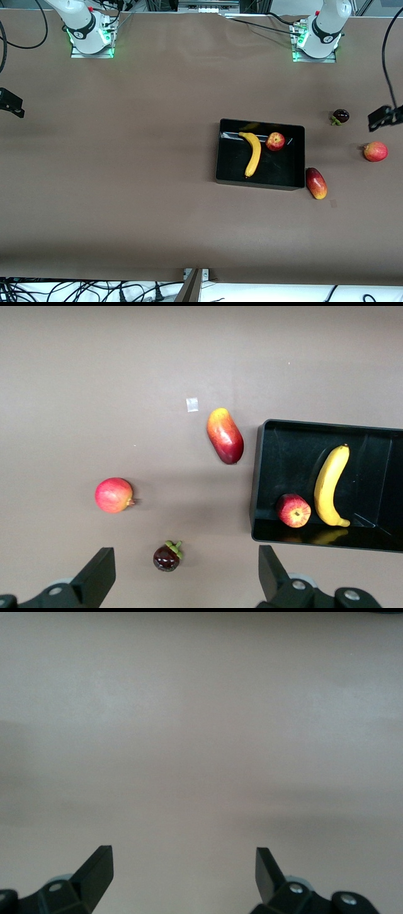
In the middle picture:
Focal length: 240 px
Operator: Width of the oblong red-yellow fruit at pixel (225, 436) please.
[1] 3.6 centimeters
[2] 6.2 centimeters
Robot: 2
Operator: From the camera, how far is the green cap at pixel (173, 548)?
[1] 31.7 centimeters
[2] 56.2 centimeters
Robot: 2
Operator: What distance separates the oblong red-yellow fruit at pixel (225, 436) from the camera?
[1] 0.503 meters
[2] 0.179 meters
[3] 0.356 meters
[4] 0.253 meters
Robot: 1
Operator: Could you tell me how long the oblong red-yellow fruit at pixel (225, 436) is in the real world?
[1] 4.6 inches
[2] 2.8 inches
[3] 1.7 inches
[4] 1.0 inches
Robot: 1
